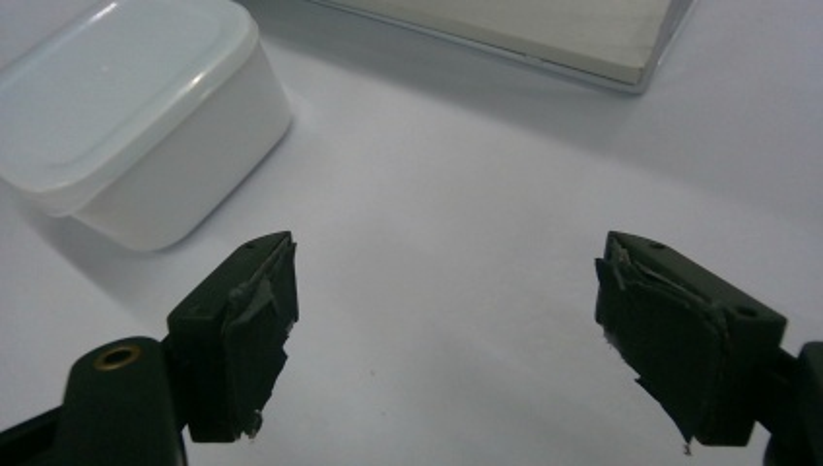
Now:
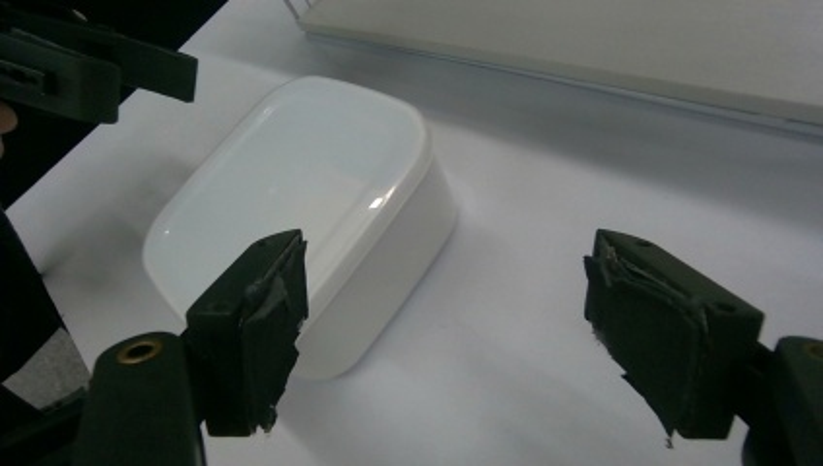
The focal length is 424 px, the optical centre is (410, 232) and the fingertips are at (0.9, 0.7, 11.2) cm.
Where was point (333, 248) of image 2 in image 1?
[136, 124]
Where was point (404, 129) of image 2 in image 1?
[228, 17]
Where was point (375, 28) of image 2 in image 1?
out of view
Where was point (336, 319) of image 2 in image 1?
[140, 190]
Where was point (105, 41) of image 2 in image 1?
out of view
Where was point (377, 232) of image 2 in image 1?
[182, 113]
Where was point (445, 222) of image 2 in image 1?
[275, 123]
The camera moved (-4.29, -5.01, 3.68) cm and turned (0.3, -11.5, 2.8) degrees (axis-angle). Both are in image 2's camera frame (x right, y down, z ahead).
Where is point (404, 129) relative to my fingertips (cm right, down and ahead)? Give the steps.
Same point in image 1: (228, 17)
Lens distortion: small
Without the rotation = (228, 17) rotated by (-0.3, 11.5, -2.8) degrees = (313, 40)
Disparity in x = 313 − 404 = -91 px
Pixels from centre = 313 − 410 = -97 px
Depth = (focal length × move right − pixels from centre × move ahead) / disparity = (424 × (-4.29) − (-97) × 3.68) / (-91) = (-1818.96 − (-356.96)) / (-91) = -1462 / (-91) = 16.1 cm
Right of the camera = (x − centre x) × depth / focal length = (404 − 410) × 16.1 / 424 = -0.2 cm
Down from the camera = (y − centre y) × depth / focal length = (129 − 232) × 16.1 / 424 = -3.9 cm
From the fingertips = (right, down, depth) − fingertips = (-0.2, -3.9, 16.1) − (0.9, 0.7, 11.2) = (-1.1, -4.6, 4.9) cm
Is that point where the fingertips would close? no
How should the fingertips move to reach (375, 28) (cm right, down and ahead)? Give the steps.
Same point in image 1: out of view, so can't triangulate
Depth by eye ≈ 30.5 cm
Right of the camera ≈ -2.6 cm
Down from the camera ≈ -14.8 cm
From the fingertips = (right, down, depth) − fingertips = (-2.6, -14.8, 30.5) − (0.9, 0.7, 11.2) = (-3.5, -15.5, 19.3) cm
Is that point where the fingertips would close? no
